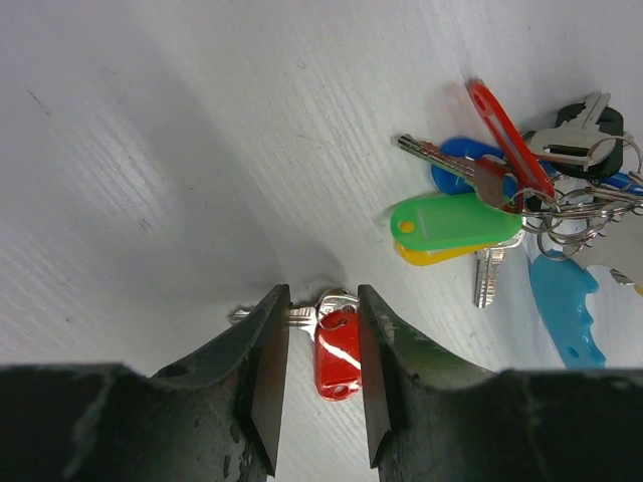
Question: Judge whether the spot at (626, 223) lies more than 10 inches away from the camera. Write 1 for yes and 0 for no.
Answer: 0

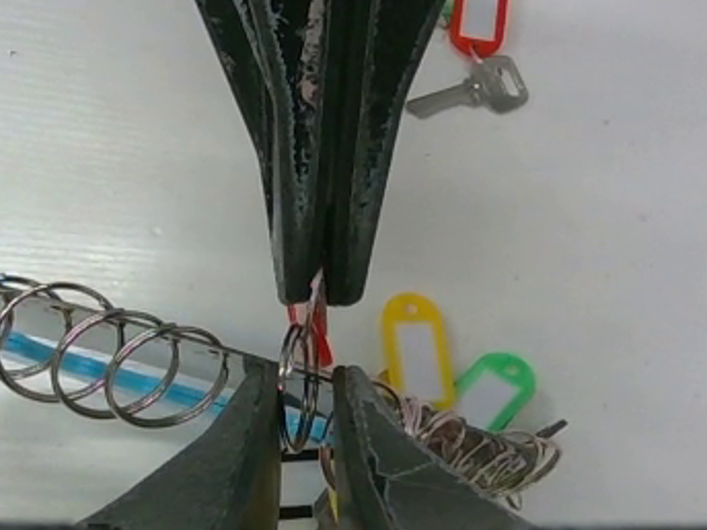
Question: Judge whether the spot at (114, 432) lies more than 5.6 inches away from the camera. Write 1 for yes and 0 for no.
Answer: 1

